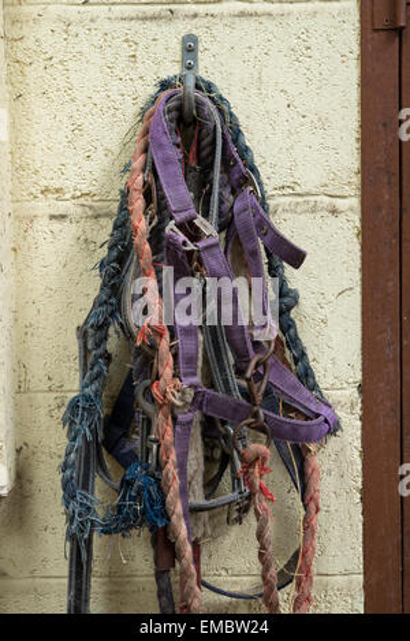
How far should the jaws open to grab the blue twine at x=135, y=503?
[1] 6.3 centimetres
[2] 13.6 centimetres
1

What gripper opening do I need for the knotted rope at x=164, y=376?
2.0 centimetres

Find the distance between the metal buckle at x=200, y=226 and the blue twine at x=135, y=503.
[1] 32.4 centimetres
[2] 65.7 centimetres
1

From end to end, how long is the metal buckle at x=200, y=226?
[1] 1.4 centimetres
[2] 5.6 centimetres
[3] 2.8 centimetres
2

